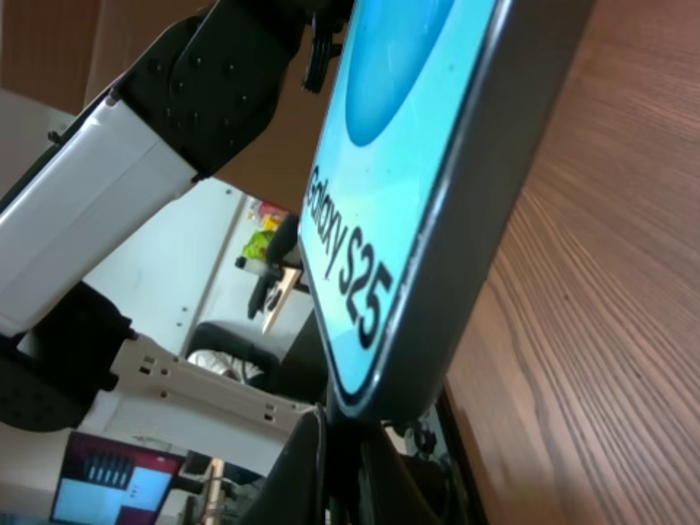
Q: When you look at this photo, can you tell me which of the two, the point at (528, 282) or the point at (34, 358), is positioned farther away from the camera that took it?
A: The point at (528, 282).
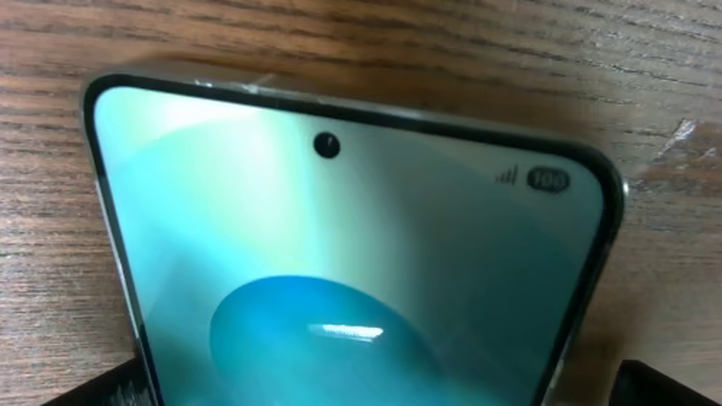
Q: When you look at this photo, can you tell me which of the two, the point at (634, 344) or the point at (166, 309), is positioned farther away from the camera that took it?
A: The point at (634, 344).
